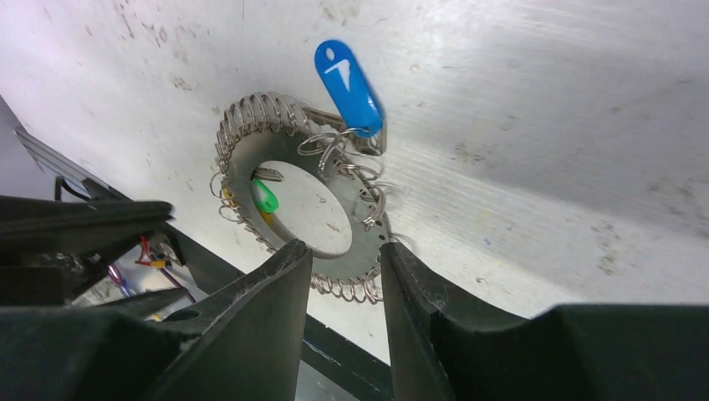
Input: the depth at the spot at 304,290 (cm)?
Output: 12.7 centimeters
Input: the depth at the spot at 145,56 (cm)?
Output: 25.7 centimeters
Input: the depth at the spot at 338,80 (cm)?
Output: 17.2 centimeters
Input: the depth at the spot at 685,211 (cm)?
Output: 12.6 centimeters
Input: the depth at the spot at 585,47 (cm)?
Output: 11.4 centimeters
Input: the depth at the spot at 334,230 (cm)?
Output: 25.6 centimeters
